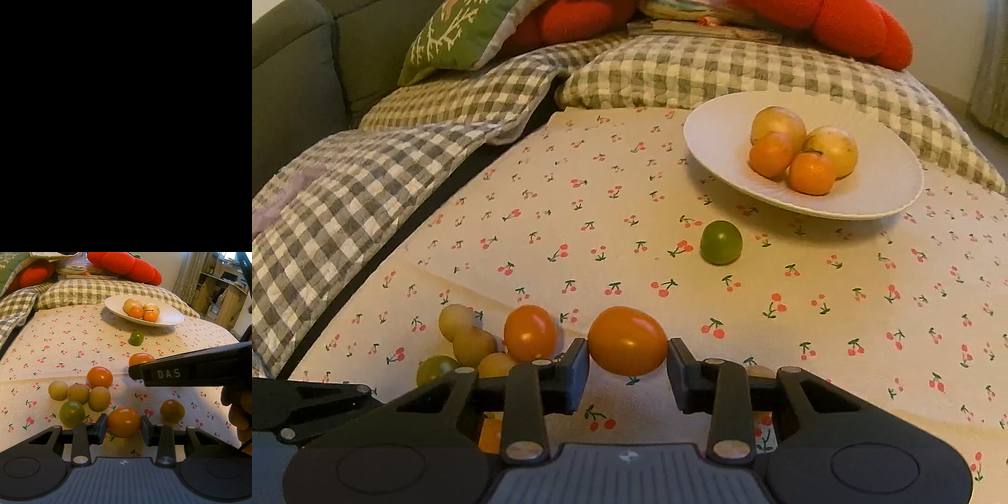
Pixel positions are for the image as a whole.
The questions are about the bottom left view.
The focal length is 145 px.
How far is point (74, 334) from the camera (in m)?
0.283
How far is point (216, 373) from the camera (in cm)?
7.0
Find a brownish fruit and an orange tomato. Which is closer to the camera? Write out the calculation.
Brownish fruit: at (172, 411), depth ~ 16.5 cm
Orange tomato: at (124, 422), depth ~ 13.1 cm
Depths: 13.1 < 16.5
Answer: orange tomato
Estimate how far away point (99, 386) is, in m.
0.184
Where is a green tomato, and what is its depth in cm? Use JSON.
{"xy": [72, 413], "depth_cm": 14.7}
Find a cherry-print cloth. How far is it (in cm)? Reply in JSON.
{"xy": [70, 345], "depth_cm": 25.7}
